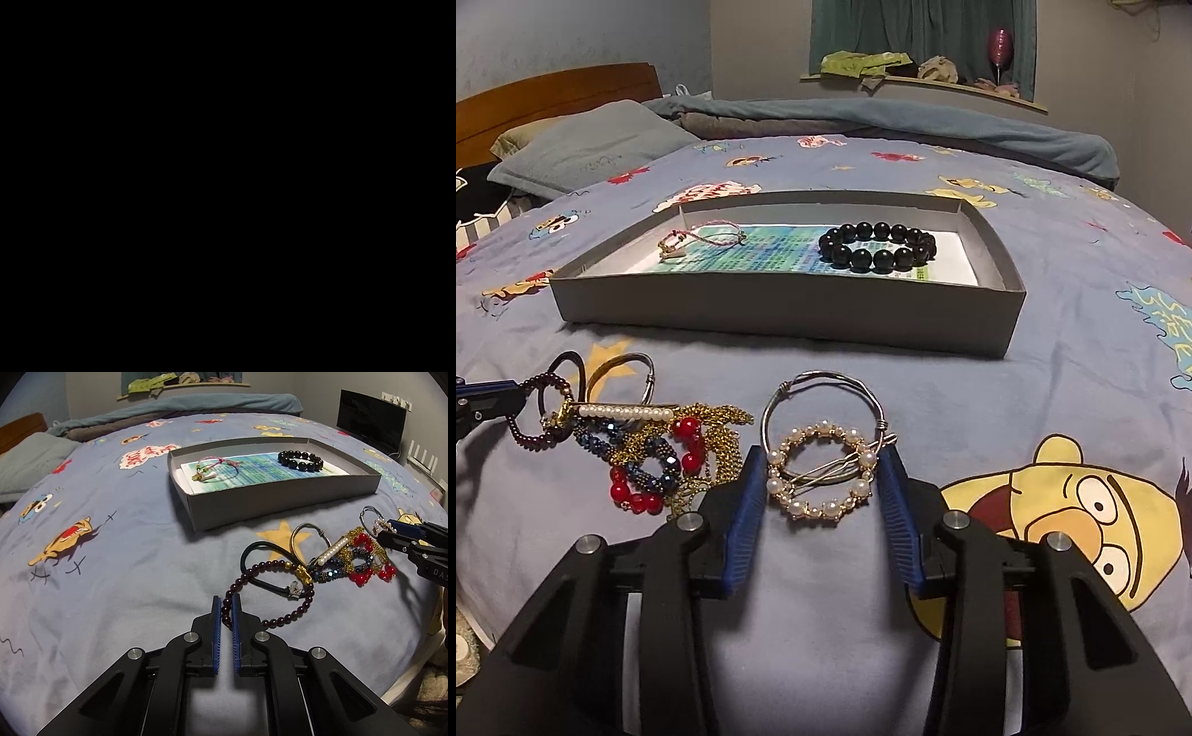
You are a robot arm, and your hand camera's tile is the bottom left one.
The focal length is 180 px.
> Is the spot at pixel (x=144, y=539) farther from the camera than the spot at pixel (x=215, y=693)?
yep
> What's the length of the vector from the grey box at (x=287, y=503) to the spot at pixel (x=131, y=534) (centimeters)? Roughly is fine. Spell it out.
fifteen centimetres
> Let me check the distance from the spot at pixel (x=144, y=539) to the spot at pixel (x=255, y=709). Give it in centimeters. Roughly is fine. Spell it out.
sixteen centimetres
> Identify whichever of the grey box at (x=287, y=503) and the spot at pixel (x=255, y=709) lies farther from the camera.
the grey box at (x=287, y=503)
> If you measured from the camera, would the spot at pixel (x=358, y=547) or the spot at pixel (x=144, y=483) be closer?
the spot at pixel (x=358, y=547)
